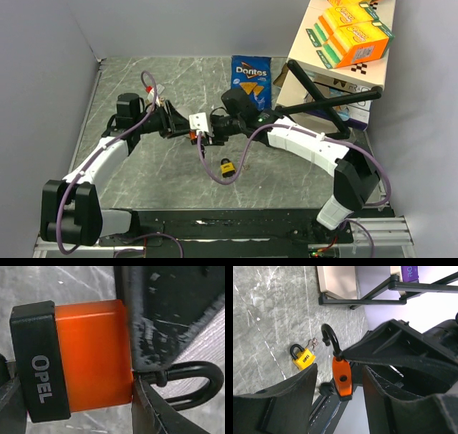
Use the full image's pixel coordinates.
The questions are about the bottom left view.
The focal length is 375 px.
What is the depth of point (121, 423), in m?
0.35
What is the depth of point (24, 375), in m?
0.13
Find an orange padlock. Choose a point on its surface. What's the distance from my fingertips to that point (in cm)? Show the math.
Where the fingertips would meet: at (78, 389), depth: about 14.9 cm
Orange padlock: at (89, 355), depth: about 13.3 cm
Ahead = object depth - fingertip depth = 13.3 - 14.9 = -1.6 cm
Right of the fingertips: about 0.5 cm
Down from the fingertips: about -1.4 cm
Straight-line distance = sqrt(ahead^2 + right^2 + down^2) = sqrt((-1.6)^2 + 0.5^2 + (-1.4)^2) = 2.2 cm
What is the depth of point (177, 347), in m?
0.12
